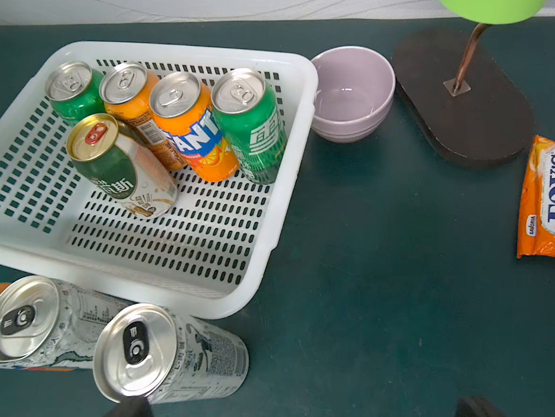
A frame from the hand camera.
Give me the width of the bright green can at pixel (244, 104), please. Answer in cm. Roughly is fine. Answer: About 6 cm across.
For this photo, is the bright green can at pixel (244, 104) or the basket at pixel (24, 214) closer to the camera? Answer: It's the bright green can.
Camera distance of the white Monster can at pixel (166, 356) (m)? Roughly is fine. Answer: Somewhere near 0.19 m.
